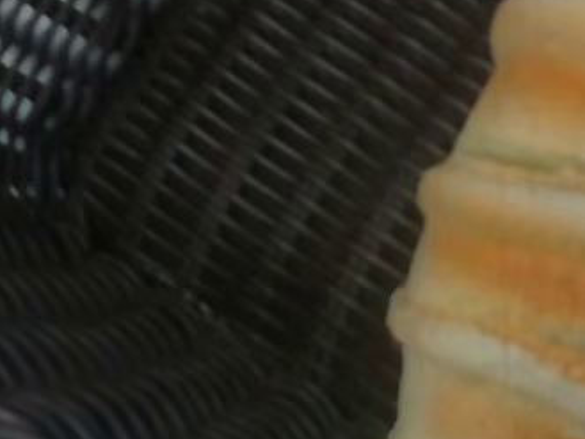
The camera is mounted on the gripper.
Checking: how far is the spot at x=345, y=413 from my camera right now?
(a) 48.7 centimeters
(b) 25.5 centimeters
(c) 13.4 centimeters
b
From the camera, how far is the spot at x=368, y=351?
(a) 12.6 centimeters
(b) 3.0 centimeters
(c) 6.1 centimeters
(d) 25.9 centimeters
d
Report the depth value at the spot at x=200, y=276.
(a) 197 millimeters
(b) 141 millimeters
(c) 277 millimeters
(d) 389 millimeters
c
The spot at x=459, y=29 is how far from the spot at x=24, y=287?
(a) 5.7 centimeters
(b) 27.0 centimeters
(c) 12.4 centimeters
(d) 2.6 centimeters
c
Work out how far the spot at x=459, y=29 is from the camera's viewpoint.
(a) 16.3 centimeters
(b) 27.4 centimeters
b
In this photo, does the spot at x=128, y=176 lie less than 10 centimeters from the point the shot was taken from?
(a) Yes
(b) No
b
